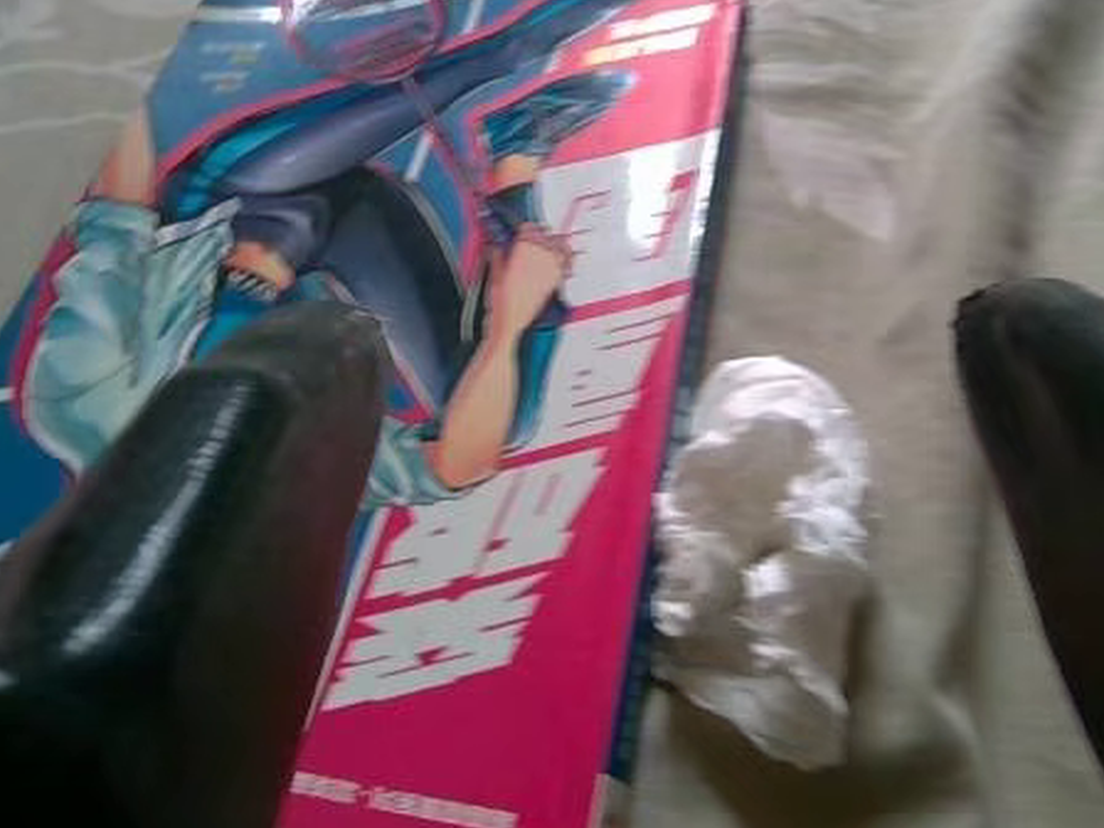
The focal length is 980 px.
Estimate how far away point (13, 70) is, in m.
0.254
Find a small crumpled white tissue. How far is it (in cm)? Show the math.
Pixel: (770, 535)
Opposite edges: (753, 743), (768, 359)
Apparent size = sqrt((768 - 753)^2 + (743 - 359)^2) = 384 px
Real size: about 6.3 cm
Distance from the camera = focal length * real size / apparent size = 980 * 6.3 / 384 = 16.1 cm
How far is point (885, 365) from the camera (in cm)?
19.0
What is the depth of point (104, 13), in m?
0.267
